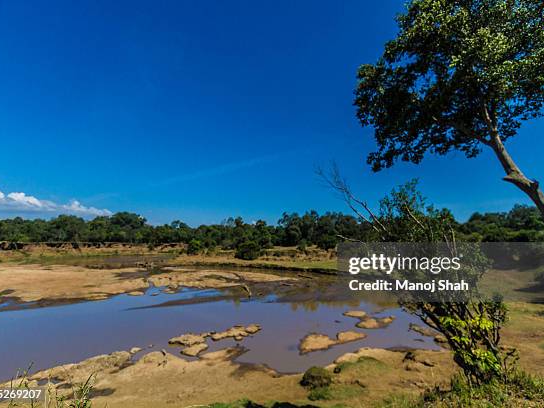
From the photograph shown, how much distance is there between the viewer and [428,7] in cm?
749

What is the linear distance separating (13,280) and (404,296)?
4485 cm

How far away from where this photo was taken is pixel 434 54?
8.02 metres

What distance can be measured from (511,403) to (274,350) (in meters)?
13.1

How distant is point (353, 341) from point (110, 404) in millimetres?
12798

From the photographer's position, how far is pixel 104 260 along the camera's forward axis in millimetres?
65295

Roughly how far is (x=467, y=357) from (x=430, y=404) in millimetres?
1274

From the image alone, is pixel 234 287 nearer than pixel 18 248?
Yes

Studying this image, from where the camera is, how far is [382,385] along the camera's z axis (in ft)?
36.4

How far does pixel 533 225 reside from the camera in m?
44.1

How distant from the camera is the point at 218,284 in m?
36.7

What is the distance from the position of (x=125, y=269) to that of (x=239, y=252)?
855 inches

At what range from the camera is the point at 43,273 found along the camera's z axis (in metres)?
40.6

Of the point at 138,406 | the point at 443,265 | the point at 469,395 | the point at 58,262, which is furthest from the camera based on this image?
the point at 58,262

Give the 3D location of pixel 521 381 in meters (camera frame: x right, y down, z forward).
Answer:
(5.13, 3.64, 5.65)

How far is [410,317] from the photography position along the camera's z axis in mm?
22053

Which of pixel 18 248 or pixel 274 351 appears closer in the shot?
pixel 274 351

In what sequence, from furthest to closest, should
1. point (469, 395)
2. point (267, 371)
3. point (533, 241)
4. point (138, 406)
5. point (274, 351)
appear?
point (533, 241) → point (274, 351) → point (267, 371) → point (138, 406) → point (469, 395)

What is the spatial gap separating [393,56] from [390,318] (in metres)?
19.5

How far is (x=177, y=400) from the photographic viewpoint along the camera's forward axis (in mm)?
10754

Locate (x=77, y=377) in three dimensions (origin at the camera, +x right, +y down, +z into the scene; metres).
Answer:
(-8.64, 7.74, 13.03)

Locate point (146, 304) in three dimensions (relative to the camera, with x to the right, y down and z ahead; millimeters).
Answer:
(-11524, 9296, 26747)
